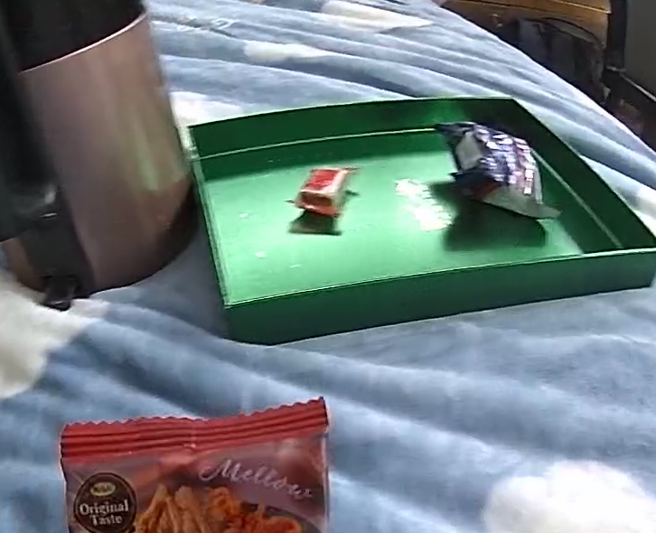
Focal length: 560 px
Find the bin and give the pixel.
x=46, y=112
Point x=632, y=504 — depth? No need to be exact.
227 millimetres
How far is point x=584, y=45 from where the picture was taken? No need to be exact.
1491 millimetres
Can you see a green tray?
Yes
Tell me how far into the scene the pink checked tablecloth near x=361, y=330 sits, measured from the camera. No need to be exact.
Not found
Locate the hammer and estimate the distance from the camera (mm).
Can't see any hammer
